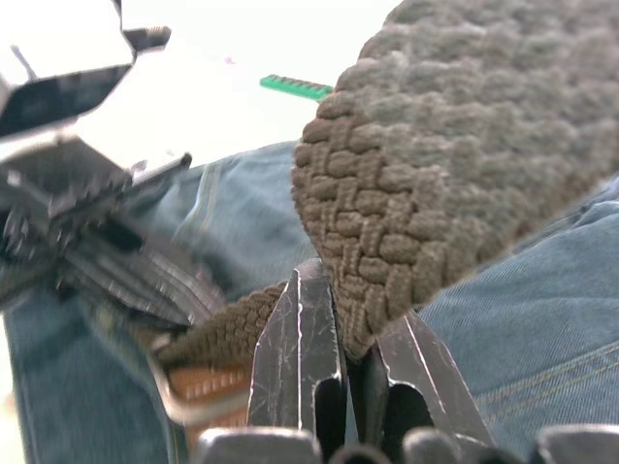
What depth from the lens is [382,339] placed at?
0.067 m

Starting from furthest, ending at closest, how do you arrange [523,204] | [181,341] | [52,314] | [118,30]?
[52,314] → [181,341] → [118,30] → [523,204]

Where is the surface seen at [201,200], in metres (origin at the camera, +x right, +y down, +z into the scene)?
(-0.078, -0.022, 0.274)

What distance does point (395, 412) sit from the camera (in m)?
0.061

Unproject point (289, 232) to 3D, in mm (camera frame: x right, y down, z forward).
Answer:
(-13, 1, 246)

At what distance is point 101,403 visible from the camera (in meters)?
0.142

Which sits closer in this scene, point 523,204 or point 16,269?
point 523,204

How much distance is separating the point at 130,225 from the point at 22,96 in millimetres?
69

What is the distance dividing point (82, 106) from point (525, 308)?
8.19 inches

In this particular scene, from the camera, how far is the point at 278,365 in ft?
0.201

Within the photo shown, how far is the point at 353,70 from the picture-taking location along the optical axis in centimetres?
6.4

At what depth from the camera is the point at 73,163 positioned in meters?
0.139

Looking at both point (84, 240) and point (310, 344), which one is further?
point (84, 240)

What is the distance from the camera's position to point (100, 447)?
0.429 feet

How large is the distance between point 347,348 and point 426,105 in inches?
1.67

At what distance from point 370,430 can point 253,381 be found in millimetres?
22

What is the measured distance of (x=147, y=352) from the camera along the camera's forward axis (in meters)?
0.138

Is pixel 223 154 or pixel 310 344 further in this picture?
pixel 223 154

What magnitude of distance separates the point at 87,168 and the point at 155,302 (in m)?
0.057

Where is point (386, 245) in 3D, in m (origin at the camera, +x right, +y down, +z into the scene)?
(0.012, 0.002, 0.059)

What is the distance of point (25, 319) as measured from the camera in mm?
172

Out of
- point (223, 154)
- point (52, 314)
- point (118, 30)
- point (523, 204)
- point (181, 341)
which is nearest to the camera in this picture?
point (523, 204)

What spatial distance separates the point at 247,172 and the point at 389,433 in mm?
269
